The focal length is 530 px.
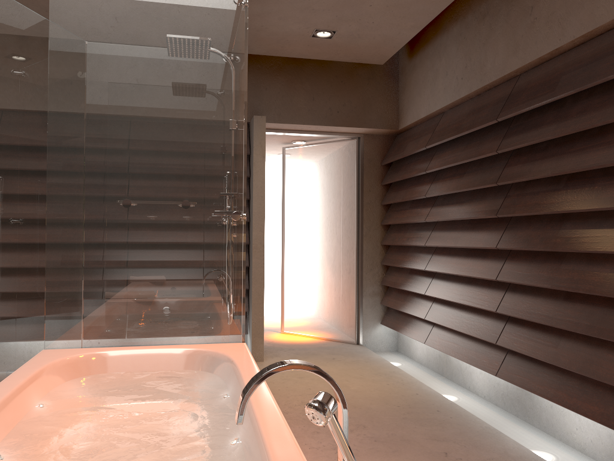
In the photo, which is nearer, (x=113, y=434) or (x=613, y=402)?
(x=113, y=434)

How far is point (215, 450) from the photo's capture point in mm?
1469

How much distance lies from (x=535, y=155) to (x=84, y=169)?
2.33 metres

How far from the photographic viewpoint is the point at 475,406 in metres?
3.44

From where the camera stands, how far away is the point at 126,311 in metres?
2.46

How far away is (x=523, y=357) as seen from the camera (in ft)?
9.89

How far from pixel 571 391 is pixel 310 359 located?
2.25 meters

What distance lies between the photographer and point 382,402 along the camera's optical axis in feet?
10.7

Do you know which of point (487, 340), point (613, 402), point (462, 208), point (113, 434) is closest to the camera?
point (113, 434)

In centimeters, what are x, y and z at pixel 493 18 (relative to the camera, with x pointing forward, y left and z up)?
(335, -117, 134)

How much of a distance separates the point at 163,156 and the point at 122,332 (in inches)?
32.9

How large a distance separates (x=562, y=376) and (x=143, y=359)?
205 cm

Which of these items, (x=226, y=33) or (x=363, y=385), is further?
(x=363, y=385)

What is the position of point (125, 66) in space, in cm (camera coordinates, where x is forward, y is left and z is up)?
(247, 84, 76)

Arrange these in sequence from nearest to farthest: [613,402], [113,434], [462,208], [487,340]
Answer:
1. [113,434]
2. [613,402]
3. [487,340]
4. [462,208]

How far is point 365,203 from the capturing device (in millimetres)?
5049

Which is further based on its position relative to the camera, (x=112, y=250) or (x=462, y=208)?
(x=462, y=208)

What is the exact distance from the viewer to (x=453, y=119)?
388cm

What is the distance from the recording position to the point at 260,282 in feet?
14.2

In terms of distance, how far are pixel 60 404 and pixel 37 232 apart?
1313 millimetres

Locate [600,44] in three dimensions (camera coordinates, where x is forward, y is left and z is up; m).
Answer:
(2.53, -1.39, 0.88)

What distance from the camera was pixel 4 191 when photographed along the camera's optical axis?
264 cm

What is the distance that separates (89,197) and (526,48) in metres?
2.47
